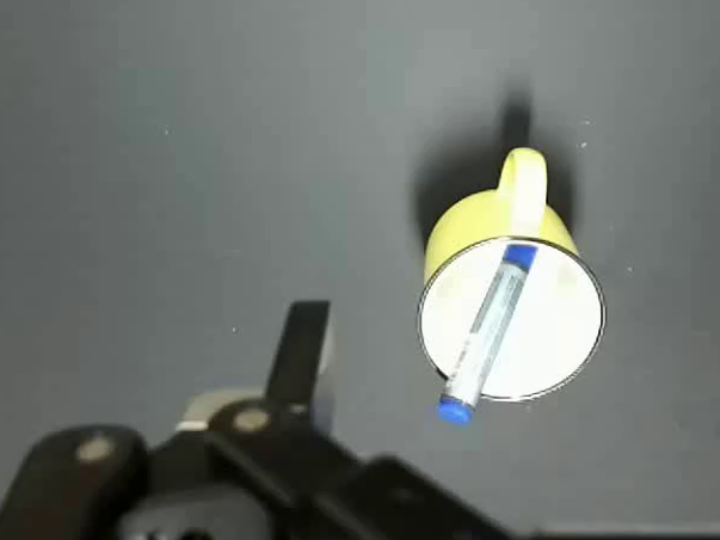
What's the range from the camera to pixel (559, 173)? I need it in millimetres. Approximately 503 mm.
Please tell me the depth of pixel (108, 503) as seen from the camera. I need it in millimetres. Pixel (108, 503) sits about 101 mm away.
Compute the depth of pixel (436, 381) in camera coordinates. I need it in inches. Roughly 22.4 in.
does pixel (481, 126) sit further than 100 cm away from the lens No
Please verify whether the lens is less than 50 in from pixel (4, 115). Yes
